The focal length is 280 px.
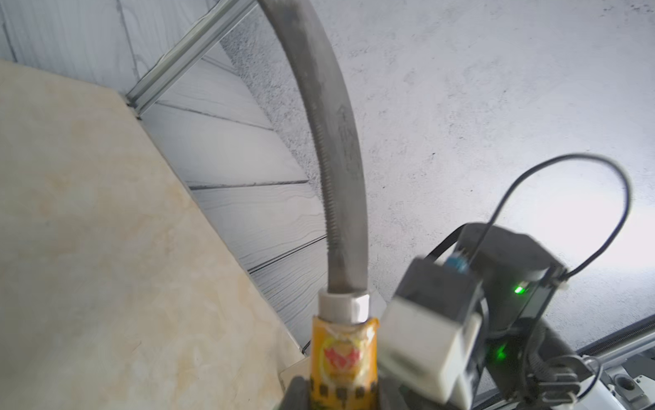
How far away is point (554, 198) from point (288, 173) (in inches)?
21.85

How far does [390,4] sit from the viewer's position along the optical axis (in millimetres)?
544

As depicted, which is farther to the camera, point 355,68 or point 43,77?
point 355,68

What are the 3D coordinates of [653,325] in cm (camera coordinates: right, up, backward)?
(70.0, -24.1, -56.4)

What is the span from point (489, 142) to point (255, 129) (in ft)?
1.572

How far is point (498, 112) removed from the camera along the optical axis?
1.797 ft

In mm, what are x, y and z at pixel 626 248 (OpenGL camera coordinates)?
(621, -84, -559)

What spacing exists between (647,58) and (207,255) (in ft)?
2.831

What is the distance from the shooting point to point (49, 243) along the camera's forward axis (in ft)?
1.018

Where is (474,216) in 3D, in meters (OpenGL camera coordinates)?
(0.316, -0.026, -0.589)

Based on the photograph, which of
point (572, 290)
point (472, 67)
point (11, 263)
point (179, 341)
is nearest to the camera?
point (11, 263)

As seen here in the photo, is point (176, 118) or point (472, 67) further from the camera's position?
point (176, 118)

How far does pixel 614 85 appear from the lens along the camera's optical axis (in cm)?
51.4

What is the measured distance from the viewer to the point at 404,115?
1.877ft

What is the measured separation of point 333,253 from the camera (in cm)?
6.7

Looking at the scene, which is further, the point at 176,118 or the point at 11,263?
the point at 176,118

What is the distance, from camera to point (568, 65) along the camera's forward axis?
1.704 feet

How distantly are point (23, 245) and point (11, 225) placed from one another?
0.077ft

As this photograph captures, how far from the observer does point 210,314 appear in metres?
0.453

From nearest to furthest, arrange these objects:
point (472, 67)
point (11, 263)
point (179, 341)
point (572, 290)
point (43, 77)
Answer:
point (11, 263), point (179, 341), point (43, 77), point (472, 67), point (572, 290)

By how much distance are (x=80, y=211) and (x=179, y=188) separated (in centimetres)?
20.3

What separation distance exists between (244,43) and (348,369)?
2.117ft

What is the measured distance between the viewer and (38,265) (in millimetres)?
290
